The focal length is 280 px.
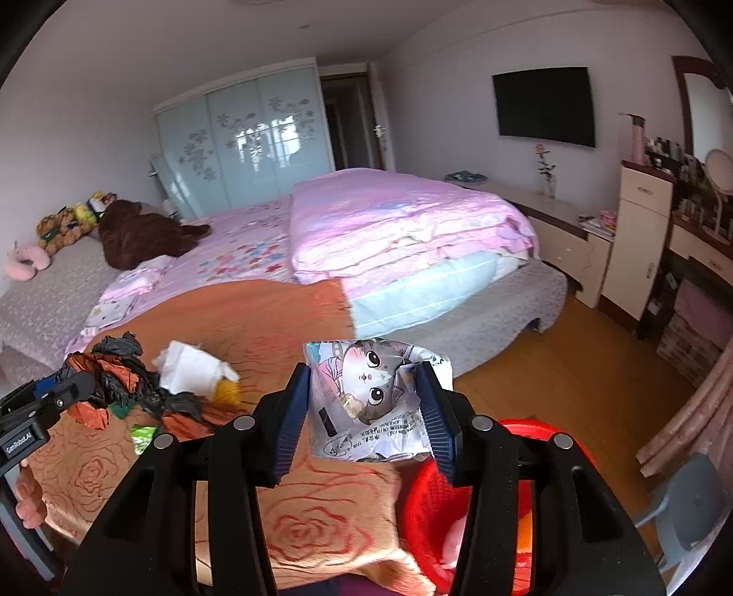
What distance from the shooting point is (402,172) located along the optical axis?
12.527 ft

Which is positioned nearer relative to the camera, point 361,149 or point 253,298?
point 253,298

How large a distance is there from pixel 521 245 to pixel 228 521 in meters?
1.163

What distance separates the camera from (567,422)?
2.324 ft

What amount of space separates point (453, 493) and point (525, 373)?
796 millimetres

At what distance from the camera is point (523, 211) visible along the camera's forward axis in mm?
1503

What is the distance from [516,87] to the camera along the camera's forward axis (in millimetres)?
1369

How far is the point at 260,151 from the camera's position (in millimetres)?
3119

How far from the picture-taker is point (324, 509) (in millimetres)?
179

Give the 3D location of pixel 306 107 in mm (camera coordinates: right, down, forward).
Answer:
(-752, -2527, 2980)

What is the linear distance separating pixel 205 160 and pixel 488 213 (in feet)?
11.770

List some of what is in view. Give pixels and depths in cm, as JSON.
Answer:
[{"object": "cat-print snack packet", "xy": [373, 399], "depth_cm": 11.2}, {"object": "red basket", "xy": [430, 504], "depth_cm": 25.9}, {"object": "green wrapper", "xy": [142, 433], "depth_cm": 21.1}]

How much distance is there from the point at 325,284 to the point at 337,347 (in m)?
0.387

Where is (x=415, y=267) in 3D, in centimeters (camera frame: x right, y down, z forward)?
(15.7, -10.4, 84.7)

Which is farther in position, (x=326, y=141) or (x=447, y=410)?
(x=326, y=141)

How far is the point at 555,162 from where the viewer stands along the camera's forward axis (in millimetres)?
1412

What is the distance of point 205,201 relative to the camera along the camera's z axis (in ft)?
10.450

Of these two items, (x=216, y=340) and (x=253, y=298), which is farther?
(x=253, y=298)
